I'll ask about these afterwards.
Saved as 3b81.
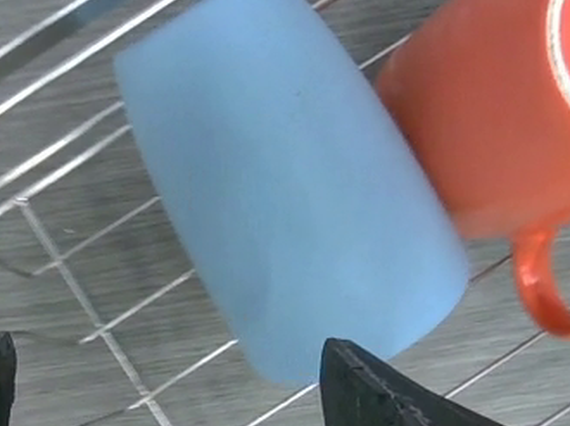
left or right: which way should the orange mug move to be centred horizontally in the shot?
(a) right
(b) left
b
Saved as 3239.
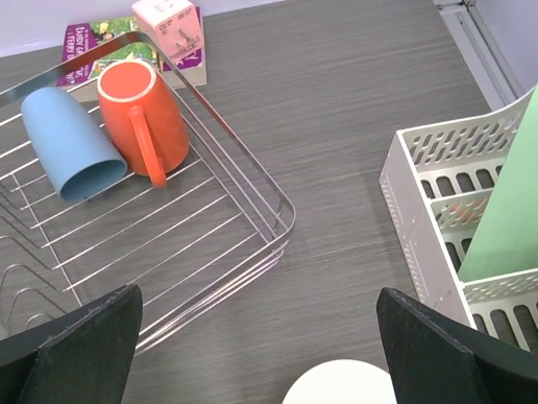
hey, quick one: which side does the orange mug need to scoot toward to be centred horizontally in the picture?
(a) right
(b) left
a
